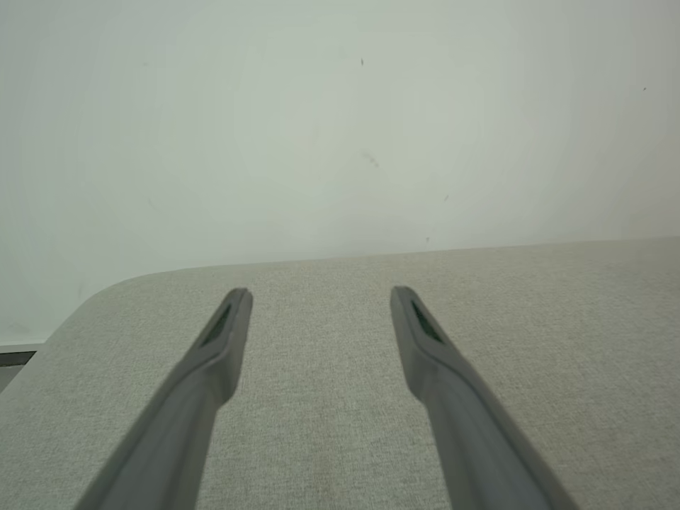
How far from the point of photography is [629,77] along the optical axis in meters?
0.665

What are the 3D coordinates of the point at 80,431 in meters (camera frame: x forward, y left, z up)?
(0.226, 0.181, -0.124)

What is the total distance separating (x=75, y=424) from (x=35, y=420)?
0.039 metres

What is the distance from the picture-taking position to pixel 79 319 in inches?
14.53

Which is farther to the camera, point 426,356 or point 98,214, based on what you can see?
point 98,214

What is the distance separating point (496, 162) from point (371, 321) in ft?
1.746

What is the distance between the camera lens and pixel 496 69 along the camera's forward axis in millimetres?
622

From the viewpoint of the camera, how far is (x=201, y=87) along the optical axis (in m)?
0.557

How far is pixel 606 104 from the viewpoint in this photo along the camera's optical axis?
26.92 inches

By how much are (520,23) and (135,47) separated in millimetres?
640

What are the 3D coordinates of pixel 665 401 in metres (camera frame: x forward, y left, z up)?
(0.245, -0.220, -0.100)

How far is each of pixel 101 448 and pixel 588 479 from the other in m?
0.296

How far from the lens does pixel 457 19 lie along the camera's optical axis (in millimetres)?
575

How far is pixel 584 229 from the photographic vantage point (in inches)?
32.13

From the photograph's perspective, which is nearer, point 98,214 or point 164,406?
point 164,406

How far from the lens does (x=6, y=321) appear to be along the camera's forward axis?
2.270 feet

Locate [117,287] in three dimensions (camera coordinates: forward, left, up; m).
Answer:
(0.435, 0.293, -0.043)

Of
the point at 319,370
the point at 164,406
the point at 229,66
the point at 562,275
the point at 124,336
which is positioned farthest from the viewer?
the point at 229,66

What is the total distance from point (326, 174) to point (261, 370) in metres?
0.460

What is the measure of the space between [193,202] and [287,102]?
10.08 inches

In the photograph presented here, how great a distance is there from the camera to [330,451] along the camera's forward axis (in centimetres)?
21.3

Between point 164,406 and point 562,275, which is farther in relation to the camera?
point 562,275

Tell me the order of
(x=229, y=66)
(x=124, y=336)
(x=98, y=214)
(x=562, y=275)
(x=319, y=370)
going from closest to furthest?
(x=319, y=370) → (x=124, y=336) → (x=562, y=275) → (x=229, y=66) → (x=98, y=214)
